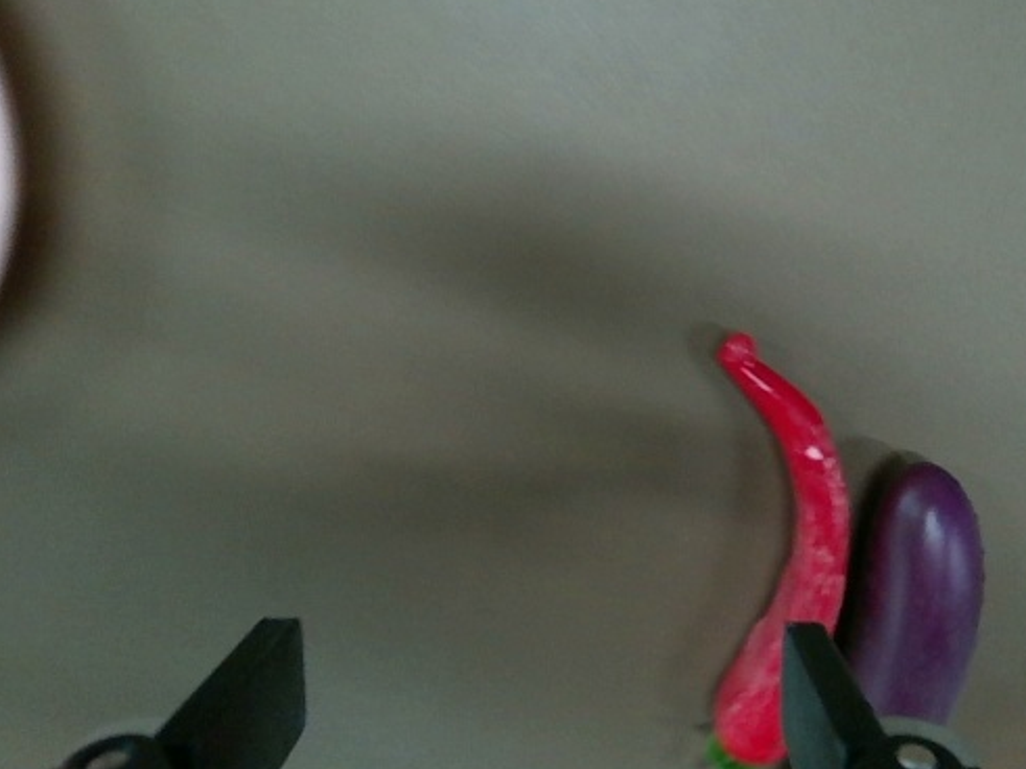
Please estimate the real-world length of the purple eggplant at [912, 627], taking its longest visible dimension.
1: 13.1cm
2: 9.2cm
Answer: 2
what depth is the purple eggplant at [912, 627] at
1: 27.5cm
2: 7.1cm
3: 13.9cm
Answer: 1
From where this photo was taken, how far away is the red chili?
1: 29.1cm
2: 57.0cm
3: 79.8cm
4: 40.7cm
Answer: 1
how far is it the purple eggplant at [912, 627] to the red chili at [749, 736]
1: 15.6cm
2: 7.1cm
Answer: 2
